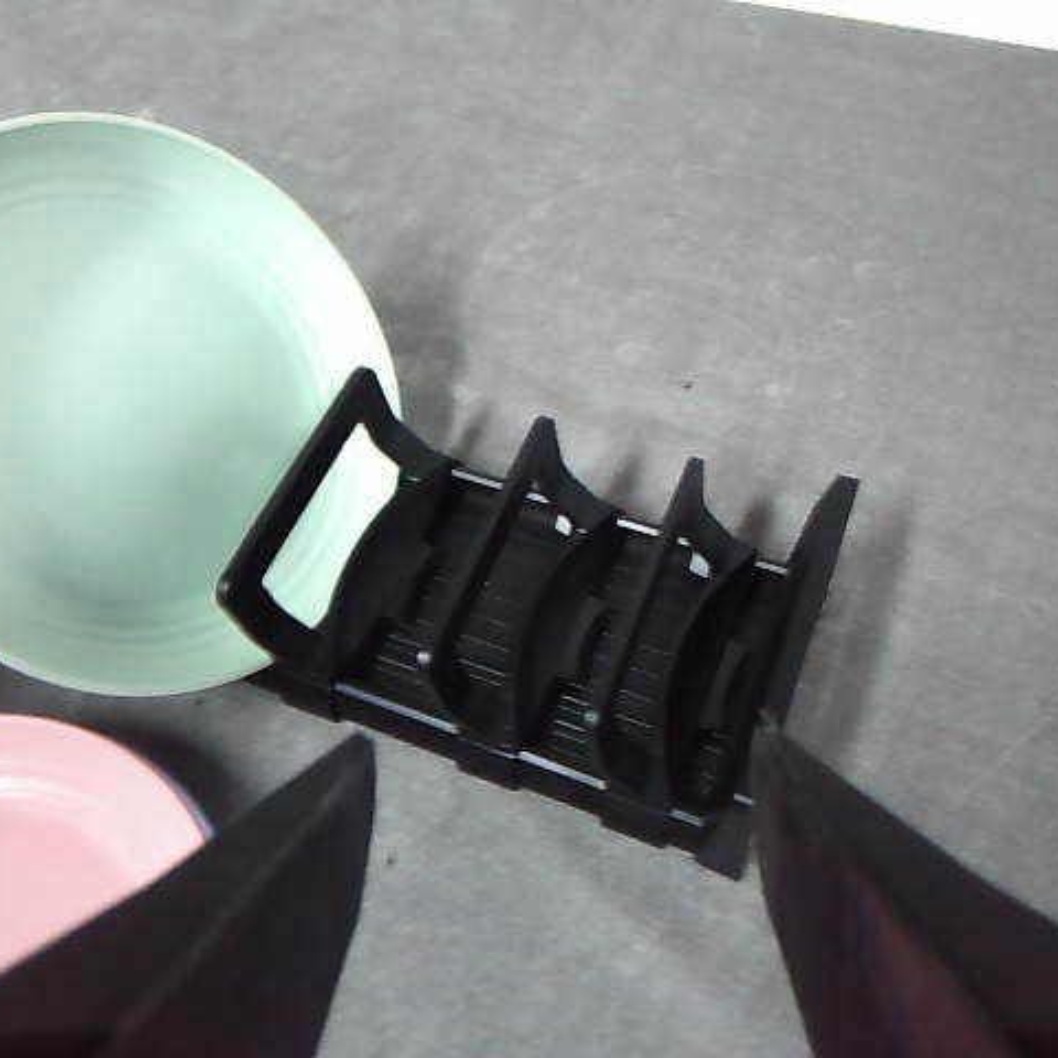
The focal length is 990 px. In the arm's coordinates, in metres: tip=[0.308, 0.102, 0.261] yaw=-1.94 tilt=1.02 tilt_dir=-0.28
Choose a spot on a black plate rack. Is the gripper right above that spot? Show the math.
Black plate rack: at (488, 673)
Where the gripper would land: below the picture
Gap right in the picture ≈ -0.054 m
Gap up in the picture ≈ 0.125 m
Picture right, in the arm's axes = (cos(yaw), sin(yaw)) = (cos(-1.94), sin(-1.94)) = (-0.361, -0.933)
Picture up, in the arm's axes = (-sin(yaw), cos(yaw)) = (0.933, -0.361)
Move = gap right × picture right + gap up × picture up = -0.054 × (-0.361, -0.933) + 0.125 × (0.933, -0.361) = (0.136, 0.005) m
Goal = tip + move = (0.308, 0.102) + (0.136, 0.005) = (0.444, 0.107) m
Length of the move = √(0.136² + 0.005²) = 0.136 m
Lined up (within 0.02 m)? 0.136 ≥ 0.02, so no
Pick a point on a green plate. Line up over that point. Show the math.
Green plate: at (102, 329)
Where the gripper would land: below the picture
Gap right in the picture ≈ -0.179 m
Gap up in the picture ≈ 0.217 m
Picture right, in the arm's axes = (cos(yaw), sin(yaw)) = (cos(-1.94), sin(-1.94)) = (-0.361, -0.933)
Picture up, in the arm's axes = (-sin(yaw), cos(yaw)) = (0.933, -0.361)
Move = gap right × picture right + gap up × picture up = -0.179 × (-0.361, -0.933) + 0.217 × (0.933, -0.361) = (0.267, 0.089) m
Goal = tip + move = (0.308, 0.102) + (0.267, 0.089) = (0.575, 0.191) m
Length of the move = √(0.267² + 0.089²) = 0.281 m
Lined up to begin with (within 0.02 m)? 0.281 ≥ 0.02, so no
